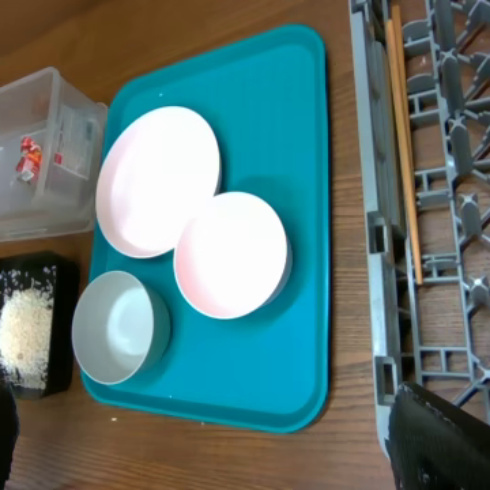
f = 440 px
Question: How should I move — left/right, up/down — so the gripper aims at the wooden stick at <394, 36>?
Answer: right: 0.171 m; up: 0.077 m

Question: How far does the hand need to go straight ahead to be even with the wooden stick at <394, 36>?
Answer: 0.367 m

